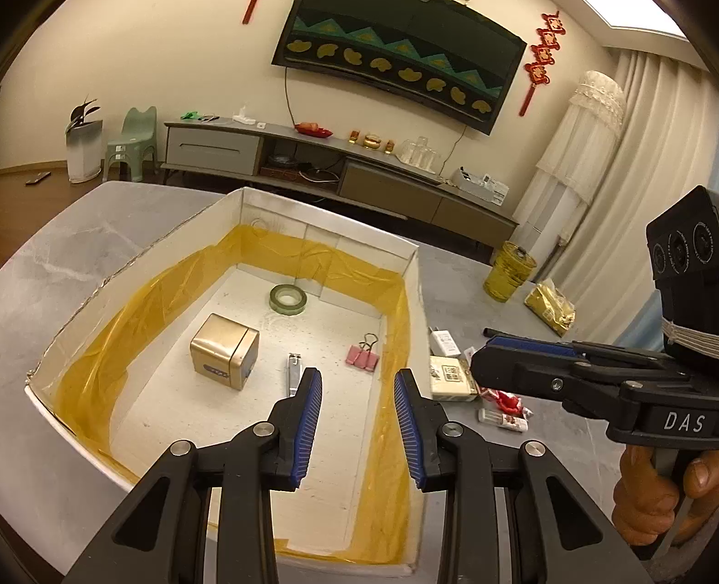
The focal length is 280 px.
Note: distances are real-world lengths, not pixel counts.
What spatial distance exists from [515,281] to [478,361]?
0.494 meters

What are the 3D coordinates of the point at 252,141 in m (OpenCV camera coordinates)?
(-0.576, -0.824, 1.292)

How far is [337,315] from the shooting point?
1.200ft

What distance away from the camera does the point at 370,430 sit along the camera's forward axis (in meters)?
0.251

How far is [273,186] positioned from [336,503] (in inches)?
69.18

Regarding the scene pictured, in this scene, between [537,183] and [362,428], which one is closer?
[362,428]

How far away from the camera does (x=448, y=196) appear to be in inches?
60.59

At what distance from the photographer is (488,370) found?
109 mm

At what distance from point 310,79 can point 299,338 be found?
173.1 cm

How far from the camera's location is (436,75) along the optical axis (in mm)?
1269

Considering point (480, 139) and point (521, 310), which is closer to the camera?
point (521, 310)

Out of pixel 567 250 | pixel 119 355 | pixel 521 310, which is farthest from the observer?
pixel 567 250

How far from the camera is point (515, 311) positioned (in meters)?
0.549

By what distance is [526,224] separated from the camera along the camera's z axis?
1.648 metres

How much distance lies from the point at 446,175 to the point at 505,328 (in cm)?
163.1

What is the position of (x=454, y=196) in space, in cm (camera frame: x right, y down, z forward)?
(56.8, -57.3, 155.0)

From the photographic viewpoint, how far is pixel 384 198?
153.8cm
